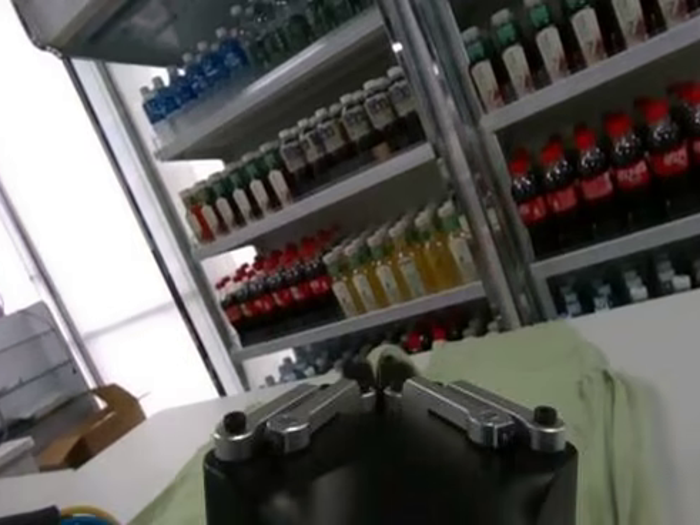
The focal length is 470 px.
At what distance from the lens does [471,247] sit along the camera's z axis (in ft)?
3.500

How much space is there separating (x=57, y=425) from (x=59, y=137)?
171.7cm

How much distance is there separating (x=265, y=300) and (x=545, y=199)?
0.844 meters

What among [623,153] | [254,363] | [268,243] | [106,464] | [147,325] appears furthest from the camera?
[147,325]

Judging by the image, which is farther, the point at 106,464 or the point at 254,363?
the point at 254,363

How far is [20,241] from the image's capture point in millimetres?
2904

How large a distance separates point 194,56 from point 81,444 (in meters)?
2.154

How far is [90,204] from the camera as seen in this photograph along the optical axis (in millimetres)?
2626

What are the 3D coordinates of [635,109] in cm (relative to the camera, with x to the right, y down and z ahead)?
(71.6, -38.4, 116.4)

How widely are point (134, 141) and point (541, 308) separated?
2061 mm

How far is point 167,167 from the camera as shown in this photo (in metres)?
2.318

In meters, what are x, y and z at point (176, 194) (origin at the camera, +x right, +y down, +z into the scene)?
(-0.854, -0.332, 2.352)

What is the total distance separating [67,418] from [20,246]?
109.9 centimetres

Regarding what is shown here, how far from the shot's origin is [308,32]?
1.249 metres

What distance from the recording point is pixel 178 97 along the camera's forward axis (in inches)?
58.00

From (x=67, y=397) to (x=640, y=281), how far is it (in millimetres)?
3234

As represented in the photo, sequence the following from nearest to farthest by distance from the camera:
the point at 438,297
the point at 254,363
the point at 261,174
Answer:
the point at 438,297 → the point at 261,174 → the point at 254,363

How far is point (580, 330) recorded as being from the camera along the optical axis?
54.2 centimetres

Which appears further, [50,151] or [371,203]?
[50,151]

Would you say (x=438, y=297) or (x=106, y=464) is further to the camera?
(x=438, y=297)

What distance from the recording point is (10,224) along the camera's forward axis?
288.9cm

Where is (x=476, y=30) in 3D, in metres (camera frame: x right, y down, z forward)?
(0.284, -0.517, 1.052)

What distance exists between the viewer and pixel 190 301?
99.21 inches
